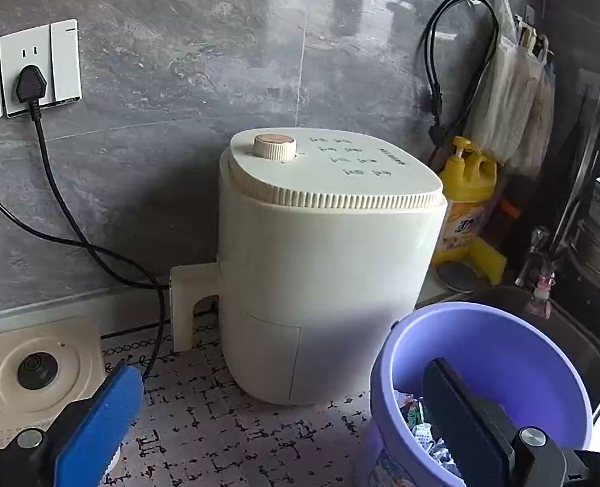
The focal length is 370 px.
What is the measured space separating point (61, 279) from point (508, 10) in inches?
32.52

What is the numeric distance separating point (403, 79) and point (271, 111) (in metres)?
0.22

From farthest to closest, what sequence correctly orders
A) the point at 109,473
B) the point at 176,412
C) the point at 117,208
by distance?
the point at 117,208, the point at 176,412, the point at 109,473

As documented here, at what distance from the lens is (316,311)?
300mm

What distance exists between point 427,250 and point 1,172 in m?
0.45

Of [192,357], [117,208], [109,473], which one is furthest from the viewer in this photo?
[192,357]

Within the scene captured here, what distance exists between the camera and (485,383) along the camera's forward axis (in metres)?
0.32

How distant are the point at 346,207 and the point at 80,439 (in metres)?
0.22

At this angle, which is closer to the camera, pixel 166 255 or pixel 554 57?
pixel 166 255

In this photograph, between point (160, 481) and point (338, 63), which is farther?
point (338, 63)

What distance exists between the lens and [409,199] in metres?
0.28

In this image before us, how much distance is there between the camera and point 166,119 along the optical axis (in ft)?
1.22

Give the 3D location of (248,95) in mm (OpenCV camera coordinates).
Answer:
(-59, -176, 406)

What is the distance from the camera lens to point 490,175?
0.61 meters

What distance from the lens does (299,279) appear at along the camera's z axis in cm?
28.2

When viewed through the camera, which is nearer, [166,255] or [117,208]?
[117,208]

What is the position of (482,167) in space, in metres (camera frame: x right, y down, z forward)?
(0.340, -0.144, 0.608)

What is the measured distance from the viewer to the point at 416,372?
12.62 inches

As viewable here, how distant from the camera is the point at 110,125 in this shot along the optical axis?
1.122 feet

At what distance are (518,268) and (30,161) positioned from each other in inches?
32.91

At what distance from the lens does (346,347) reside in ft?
1.10

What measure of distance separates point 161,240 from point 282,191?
0.25 meters

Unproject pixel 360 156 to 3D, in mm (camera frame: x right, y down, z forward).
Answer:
(60, -86, 348)
